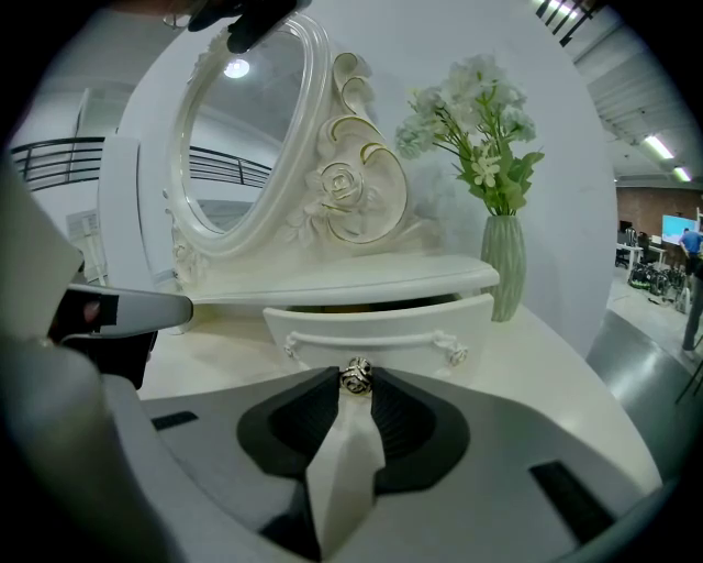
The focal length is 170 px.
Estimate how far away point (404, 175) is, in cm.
17.8
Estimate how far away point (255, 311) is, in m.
0.305
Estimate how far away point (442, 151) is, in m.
0.205
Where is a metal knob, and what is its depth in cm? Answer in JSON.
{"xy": [355, 375], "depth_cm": 8.0}
